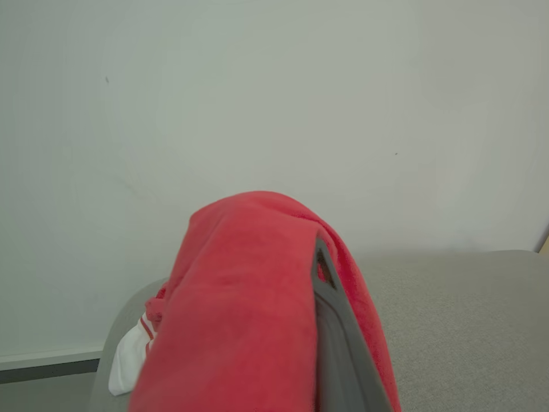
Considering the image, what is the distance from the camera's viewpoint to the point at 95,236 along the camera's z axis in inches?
20.27

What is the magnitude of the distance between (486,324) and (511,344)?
0.04 m

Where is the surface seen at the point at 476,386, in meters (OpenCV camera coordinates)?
(0.230, 0.207, 0.276)

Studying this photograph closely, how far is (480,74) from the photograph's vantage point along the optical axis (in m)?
0.57

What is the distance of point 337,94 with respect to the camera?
523 mm

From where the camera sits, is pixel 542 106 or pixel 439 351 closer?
pixel 439 351

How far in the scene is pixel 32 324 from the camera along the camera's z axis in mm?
547

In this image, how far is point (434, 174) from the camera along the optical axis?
25.50 inches

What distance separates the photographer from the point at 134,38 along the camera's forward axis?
1.395 ft

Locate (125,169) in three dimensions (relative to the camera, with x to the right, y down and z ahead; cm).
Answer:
(-24.0, -5.8, 48.7)

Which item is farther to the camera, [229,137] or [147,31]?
[229,137]

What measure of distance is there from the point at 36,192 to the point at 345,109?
0.53 meters

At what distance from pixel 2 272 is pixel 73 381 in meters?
0.28

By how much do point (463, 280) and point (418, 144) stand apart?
1.007ft

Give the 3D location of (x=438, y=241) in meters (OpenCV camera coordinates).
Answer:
(0.463, 0.098, 0.743)

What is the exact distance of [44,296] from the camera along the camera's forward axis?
0.53m

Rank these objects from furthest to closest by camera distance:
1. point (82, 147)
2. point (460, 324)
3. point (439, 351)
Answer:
1. point (82, 147)
2. point (460, 324)
3. point (439, 351)

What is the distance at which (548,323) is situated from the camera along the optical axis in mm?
397

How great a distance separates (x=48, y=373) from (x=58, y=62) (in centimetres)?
59.0

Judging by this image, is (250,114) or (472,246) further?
(472,246)

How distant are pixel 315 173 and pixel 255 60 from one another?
22.5cm

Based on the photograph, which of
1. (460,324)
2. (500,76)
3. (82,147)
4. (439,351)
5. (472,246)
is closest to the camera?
(439,351)

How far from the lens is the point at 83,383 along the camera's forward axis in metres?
0.60
